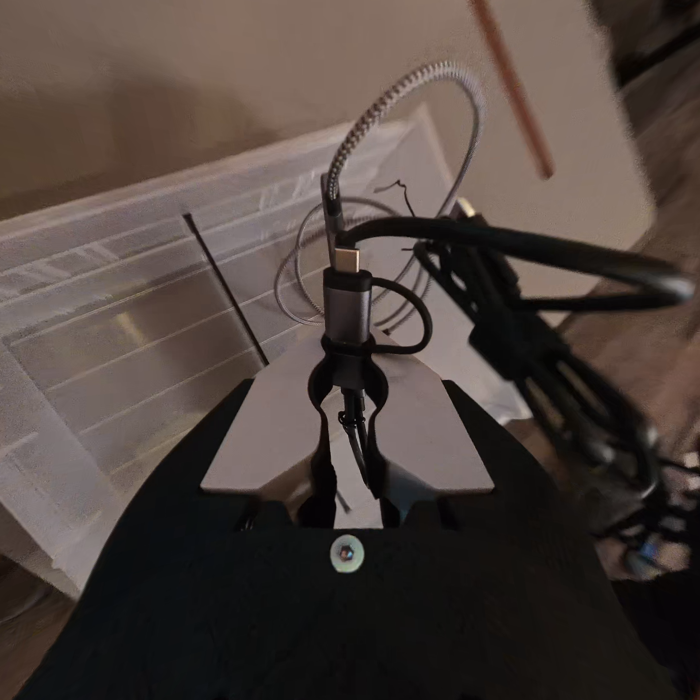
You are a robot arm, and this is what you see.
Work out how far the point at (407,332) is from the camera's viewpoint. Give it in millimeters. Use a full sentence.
The distance between the lens and the point at (407,332) is 289 mm.

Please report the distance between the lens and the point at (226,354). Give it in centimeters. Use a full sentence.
The estimated depth of the point at (226,354) from the camera is 23.1 cm.

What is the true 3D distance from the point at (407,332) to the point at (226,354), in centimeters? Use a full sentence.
Taking depth into account, the point at (407,332) and the point at (226,354) are 16.6 cm apart.

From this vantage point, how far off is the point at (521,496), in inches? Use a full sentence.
The depth of the point at (521,496) is 2.5 in.

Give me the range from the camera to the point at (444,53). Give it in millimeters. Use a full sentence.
From the lens, the point at (444,53) is about 283 mm away.

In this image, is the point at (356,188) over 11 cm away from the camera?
yep

